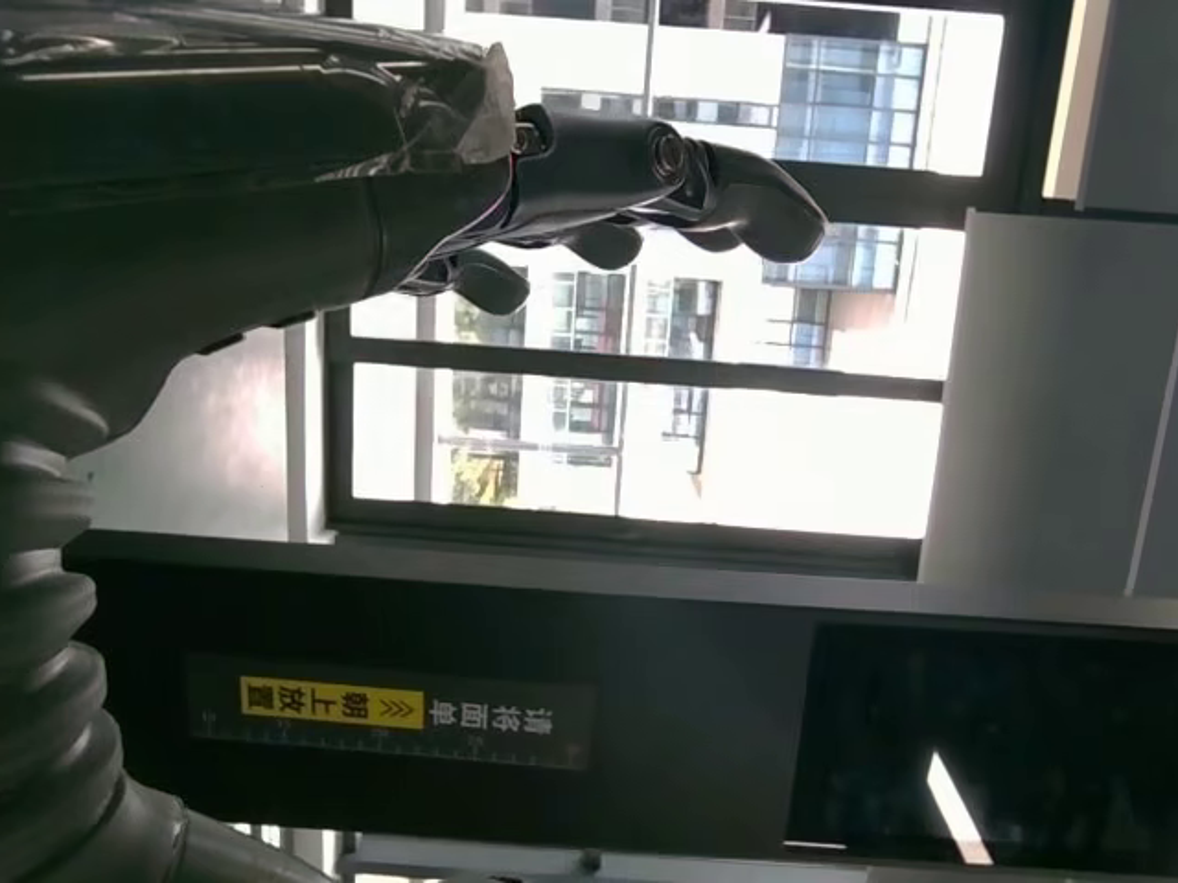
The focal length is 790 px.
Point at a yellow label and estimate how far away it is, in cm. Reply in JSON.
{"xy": [300, 699], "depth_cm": 35.3}
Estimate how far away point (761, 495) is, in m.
2.010
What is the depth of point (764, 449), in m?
1.984
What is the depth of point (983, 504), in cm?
180.4
